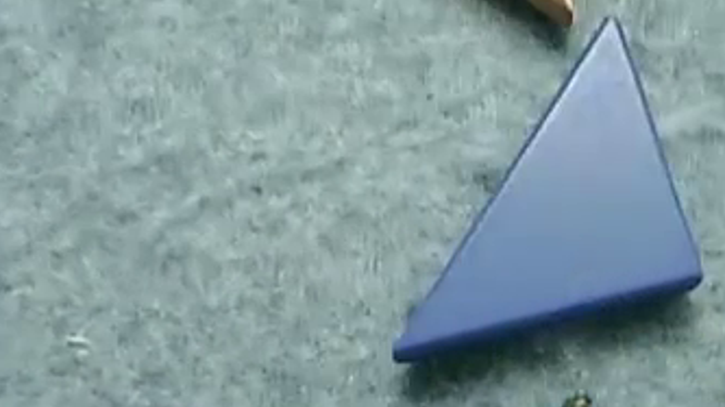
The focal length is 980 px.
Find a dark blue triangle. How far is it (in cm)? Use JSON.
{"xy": [578, 212], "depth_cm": 14.7}
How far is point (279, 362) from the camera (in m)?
0.153
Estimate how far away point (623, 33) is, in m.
0.157
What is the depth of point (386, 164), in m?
0.159
